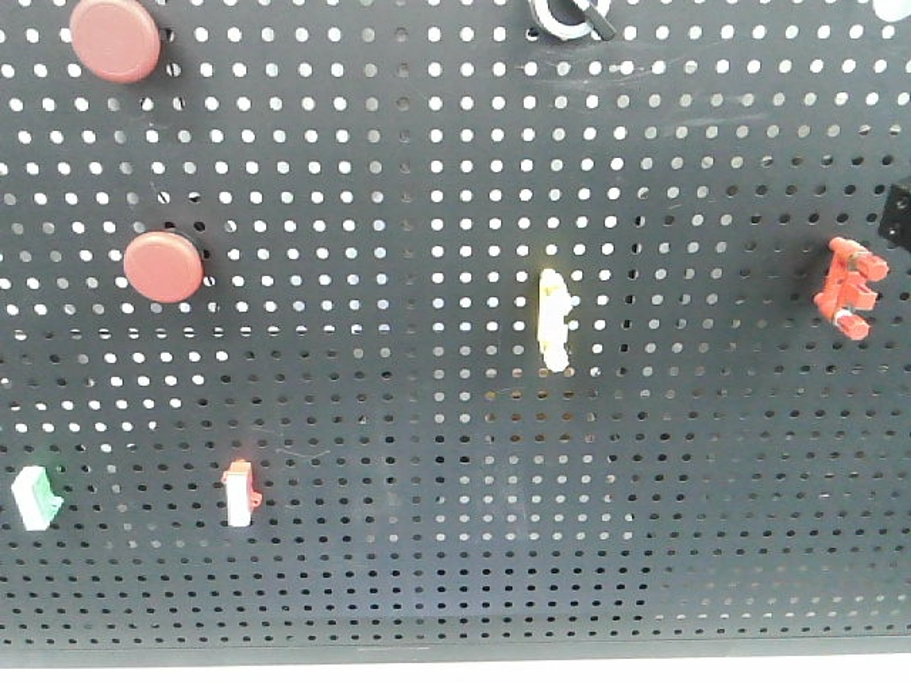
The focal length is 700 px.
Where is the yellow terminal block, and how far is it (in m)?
(553, 330), 0.367 m
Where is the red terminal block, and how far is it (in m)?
(847, 292), 0.374 m
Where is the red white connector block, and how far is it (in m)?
(242, 497), 0.437 m
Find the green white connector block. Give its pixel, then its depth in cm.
(37, 501), 43.2 cm
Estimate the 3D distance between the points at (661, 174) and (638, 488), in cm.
20.7
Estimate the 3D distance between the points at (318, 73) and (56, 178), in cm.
14.8
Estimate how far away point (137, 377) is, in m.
0.416
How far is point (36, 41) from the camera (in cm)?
33.3
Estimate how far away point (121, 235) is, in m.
0.380
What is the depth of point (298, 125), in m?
0.354
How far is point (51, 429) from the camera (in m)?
0.428
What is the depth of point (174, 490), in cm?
45.5
